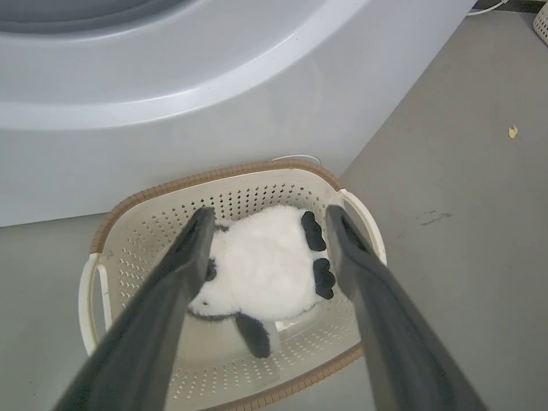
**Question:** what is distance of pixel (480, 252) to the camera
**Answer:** ~541mm

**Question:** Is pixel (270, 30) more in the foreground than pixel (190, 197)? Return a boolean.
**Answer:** True

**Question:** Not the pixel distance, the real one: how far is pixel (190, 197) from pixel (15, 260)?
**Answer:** ~309mm

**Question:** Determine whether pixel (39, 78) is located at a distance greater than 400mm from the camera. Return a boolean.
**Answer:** False

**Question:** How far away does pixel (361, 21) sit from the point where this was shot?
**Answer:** ~223mm

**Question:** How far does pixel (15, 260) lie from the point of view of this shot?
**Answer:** ~411mm

